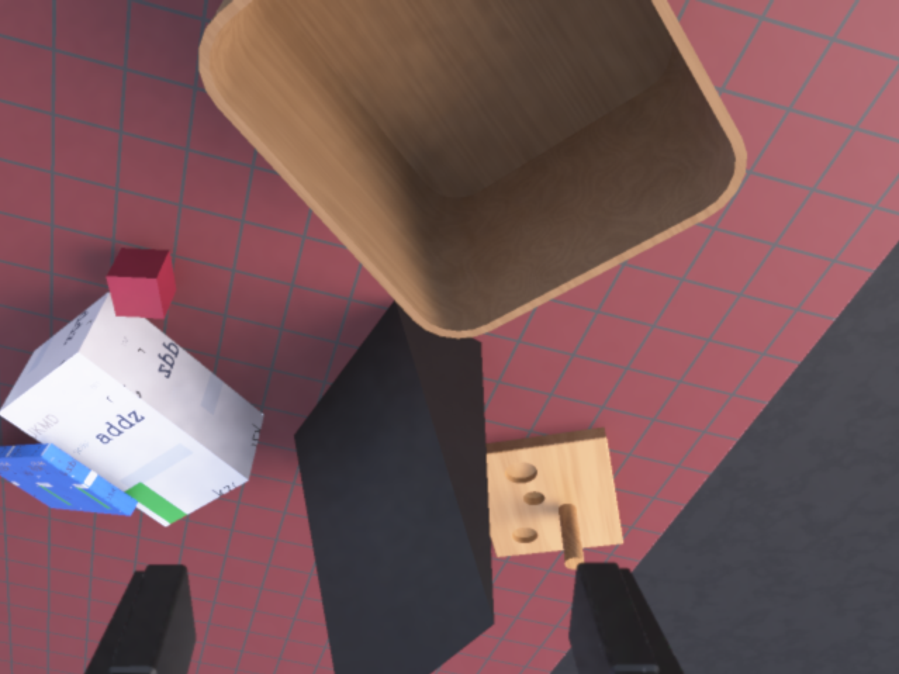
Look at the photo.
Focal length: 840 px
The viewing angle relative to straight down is 40°.
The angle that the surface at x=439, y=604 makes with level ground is 72°.
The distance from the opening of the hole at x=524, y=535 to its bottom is 0.2 inches.
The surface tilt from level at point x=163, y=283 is 88°.
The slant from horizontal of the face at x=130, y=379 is 89°.
